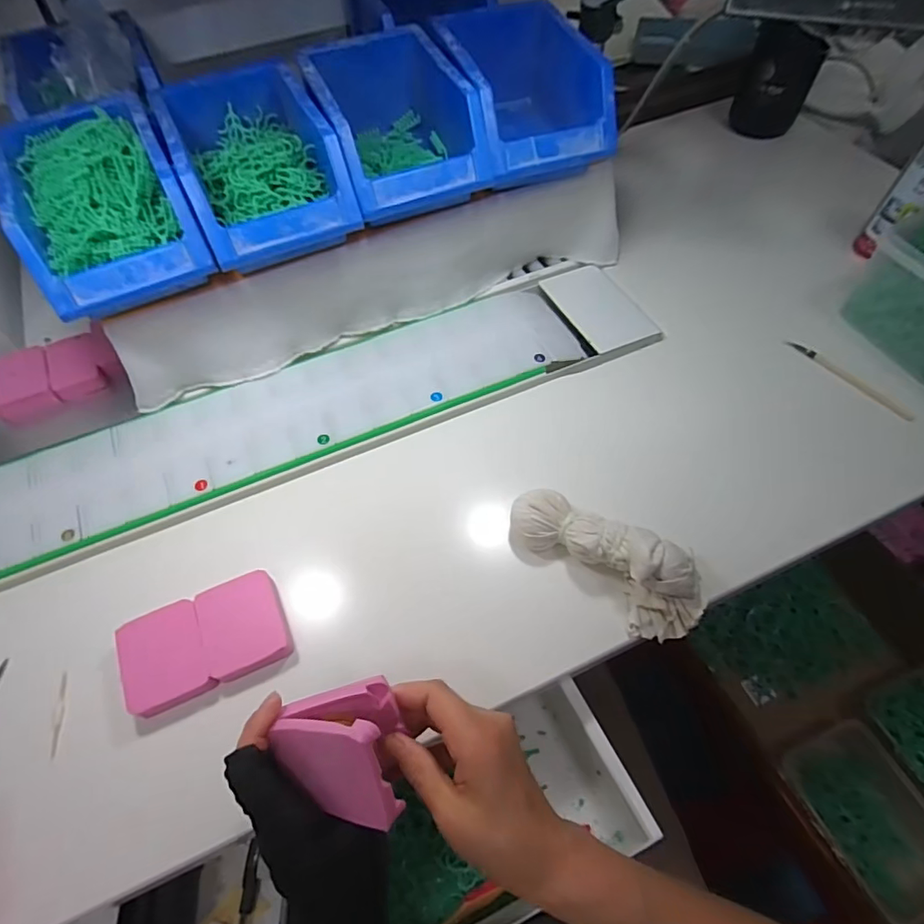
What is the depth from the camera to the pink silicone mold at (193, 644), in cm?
38.5
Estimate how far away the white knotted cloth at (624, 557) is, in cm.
39.0
